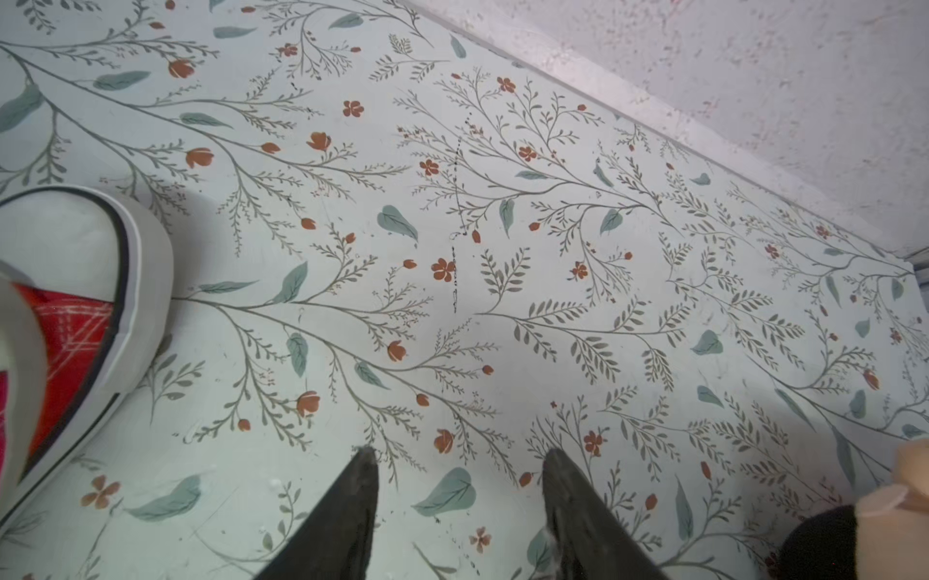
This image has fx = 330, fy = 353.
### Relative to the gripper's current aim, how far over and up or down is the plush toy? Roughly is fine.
right 21 cm; down 12 cm

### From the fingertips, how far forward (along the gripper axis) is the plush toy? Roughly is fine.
approximately 5 cm

